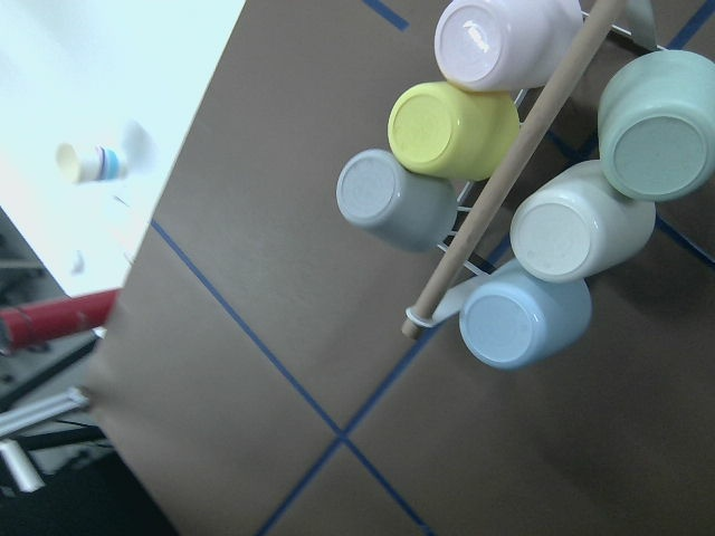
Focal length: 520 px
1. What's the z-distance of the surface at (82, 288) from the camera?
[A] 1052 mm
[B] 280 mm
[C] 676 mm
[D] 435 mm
A
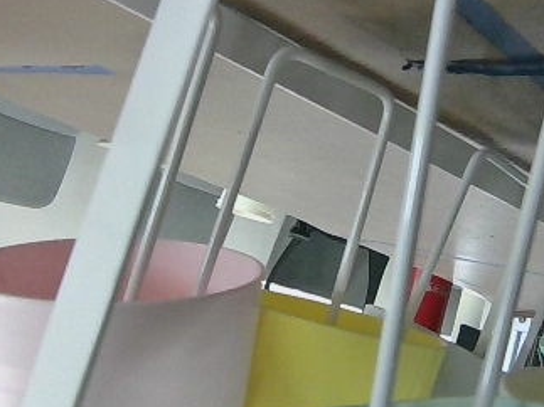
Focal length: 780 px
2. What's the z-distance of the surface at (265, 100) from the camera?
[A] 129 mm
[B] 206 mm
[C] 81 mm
B
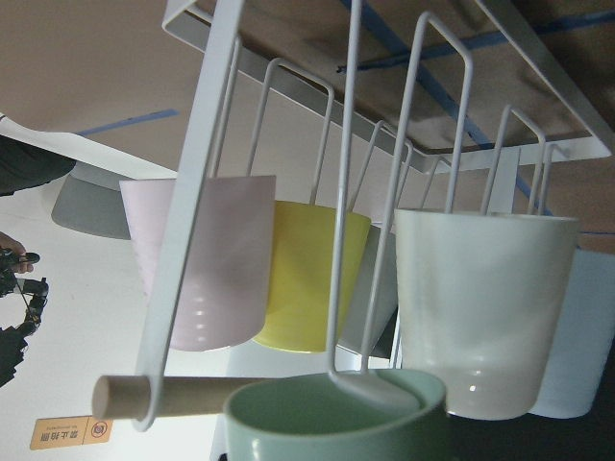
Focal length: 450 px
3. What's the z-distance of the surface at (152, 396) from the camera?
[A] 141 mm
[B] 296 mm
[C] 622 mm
A
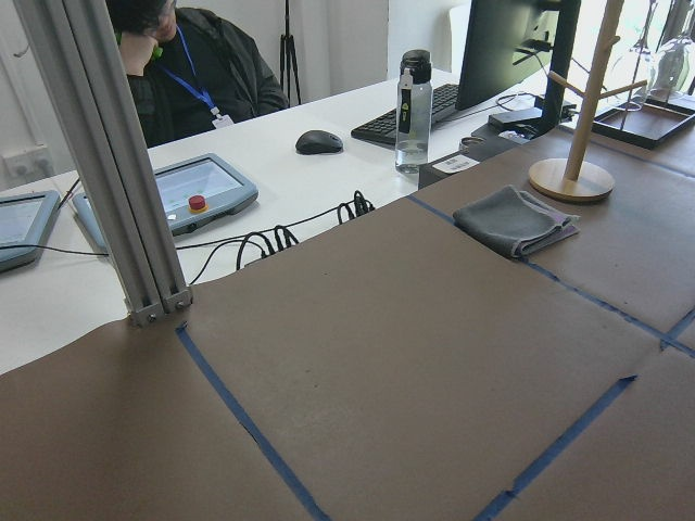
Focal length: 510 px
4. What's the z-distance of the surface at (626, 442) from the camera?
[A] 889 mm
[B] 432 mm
B
